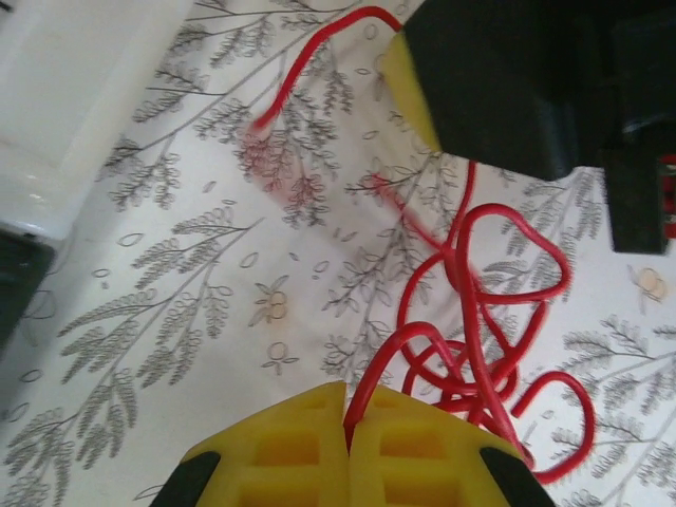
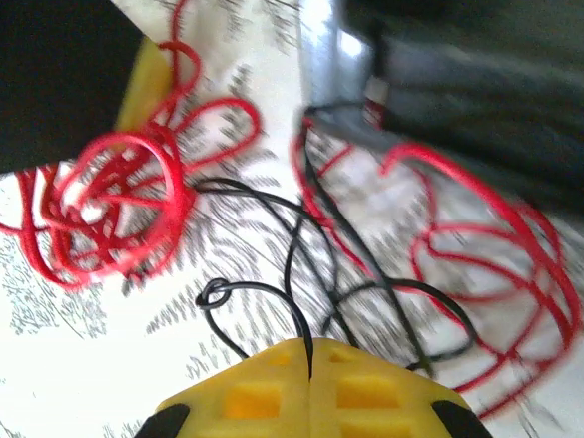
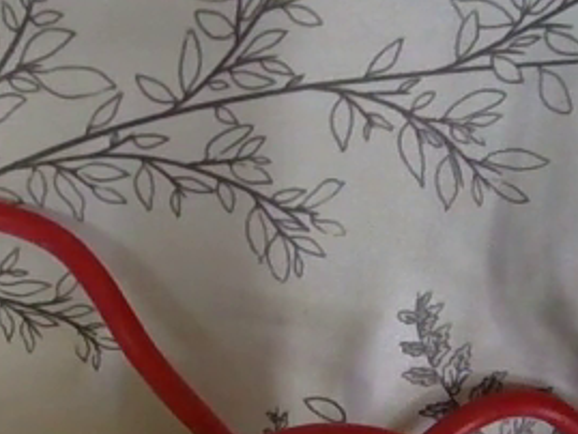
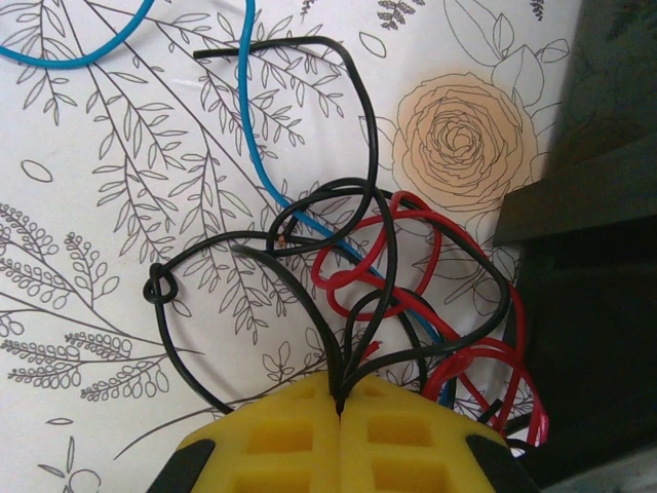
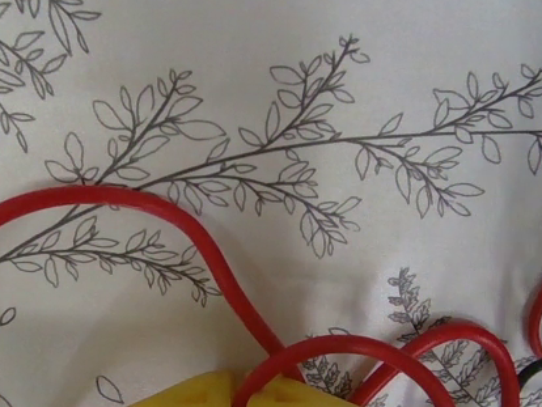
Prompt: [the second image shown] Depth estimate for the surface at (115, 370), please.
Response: 14.4 centimeters

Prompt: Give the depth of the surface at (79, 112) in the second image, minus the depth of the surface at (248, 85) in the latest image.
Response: 2.3 centimeters

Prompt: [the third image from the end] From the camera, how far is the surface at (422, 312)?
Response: 9.3 centimeters

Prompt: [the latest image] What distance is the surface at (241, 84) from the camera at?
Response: 7.9 centimeters

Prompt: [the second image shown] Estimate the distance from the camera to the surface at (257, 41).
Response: 13.0 centimeters

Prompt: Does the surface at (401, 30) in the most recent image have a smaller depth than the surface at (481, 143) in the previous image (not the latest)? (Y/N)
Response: Y

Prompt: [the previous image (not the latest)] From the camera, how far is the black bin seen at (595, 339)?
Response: 7.7 centimeters

